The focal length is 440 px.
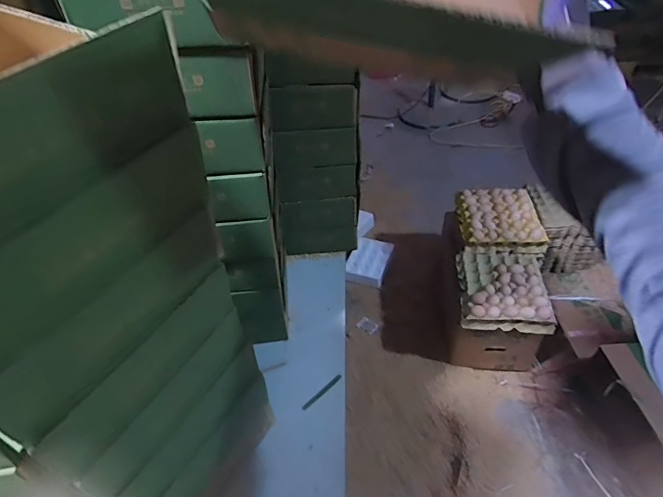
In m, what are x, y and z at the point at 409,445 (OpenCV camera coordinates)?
(0.267, 0.673, 1.499)

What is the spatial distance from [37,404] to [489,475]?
1427 mm

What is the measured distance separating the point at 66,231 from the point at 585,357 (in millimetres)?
1648

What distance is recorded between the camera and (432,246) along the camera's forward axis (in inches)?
78.18

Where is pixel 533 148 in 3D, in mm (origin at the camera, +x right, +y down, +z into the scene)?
(191, -95, 416)

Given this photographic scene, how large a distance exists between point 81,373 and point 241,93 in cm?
37.0

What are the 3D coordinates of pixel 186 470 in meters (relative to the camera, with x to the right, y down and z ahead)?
(-0.219, 0.336, 0.665)

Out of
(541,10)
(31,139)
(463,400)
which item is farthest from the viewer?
(463,400)

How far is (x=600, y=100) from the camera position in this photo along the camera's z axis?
0.353 m

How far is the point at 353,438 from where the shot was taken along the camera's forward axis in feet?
4.989

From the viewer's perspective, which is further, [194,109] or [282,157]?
[282,157]

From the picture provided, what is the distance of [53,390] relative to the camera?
1.225 feet

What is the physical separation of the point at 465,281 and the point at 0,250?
57.09 inches

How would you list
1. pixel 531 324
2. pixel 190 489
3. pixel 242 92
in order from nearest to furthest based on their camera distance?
1. pixel 242 92
2. pixel 190 489
3. pixel 531 324

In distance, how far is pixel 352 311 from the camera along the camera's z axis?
1.972 metres

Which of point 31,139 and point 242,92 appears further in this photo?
point 242,92

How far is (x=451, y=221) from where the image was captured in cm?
203.3

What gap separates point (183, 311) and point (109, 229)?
162 mm

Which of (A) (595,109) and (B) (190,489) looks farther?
(B) (190,489)

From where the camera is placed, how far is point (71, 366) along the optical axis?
1.242ft

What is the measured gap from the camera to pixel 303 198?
1028 millimetres

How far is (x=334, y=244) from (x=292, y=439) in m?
0.486

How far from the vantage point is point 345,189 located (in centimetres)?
101.3
